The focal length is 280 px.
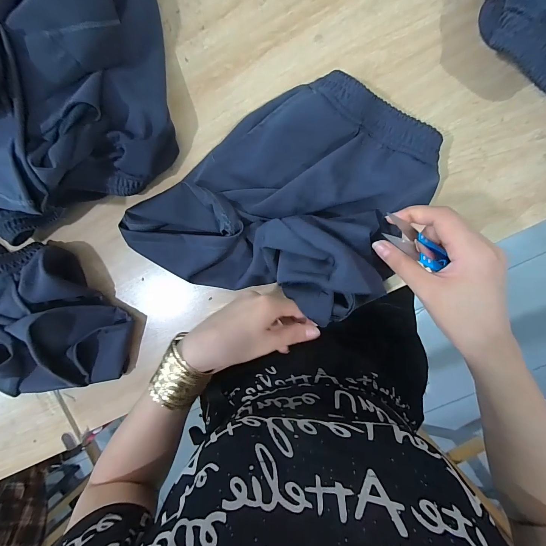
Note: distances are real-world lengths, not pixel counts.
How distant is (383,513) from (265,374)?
22.7 cm

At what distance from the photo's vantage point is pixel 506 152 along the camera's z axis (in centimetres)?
35.0

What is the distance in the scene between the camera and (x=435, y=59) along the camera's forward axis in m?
0.349

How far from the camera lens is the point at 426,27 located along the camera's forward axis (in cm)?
34.7

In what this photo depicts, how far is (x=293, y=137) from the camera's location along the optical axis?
13.38 inches

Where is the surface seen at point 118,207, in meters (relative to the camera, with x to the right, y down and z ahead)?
(-0.228, -0.097, 0.408)

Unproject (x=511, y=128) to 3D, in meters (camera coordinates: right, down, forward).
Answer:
(0.289, -0.177, 0.346)

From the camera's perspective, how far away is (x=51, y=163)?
12.27 inches

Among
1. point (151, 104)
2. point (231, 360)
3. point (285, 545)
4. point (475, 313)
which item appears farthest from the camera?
point (151, 104)

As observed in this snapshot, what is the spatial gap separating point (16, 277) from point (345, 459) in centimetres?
45.2

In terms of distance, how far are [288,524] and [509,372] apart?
0.661 ft

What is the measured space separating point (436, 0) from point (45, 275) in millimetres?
603

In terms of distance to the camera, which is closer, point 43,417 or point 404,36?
point 404,36

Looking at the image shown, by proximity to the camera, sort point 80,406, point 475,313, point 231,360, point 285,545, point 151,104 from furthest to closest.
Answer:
point 80,406 → point 151,104 → point 231,360 → point 475,313 → point 285,545

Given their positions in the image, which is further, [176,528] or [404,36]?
[404,36]

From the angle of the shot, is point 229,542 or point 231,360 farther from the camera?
point 231,360

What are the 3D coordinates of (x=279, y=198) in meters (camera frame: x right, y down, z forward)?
(0.008, -0.094, 0.350)

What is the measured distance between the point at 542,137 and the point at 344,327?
1.101 ft

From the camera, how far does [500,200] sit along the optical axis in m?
0.356

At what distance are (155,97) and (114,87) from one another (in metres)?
0.046

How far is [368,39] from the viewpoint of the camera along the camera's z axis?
35.3 centimetres

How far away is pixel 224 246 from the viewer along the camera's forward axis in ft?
1.241

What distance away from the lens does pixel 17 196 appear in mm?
323
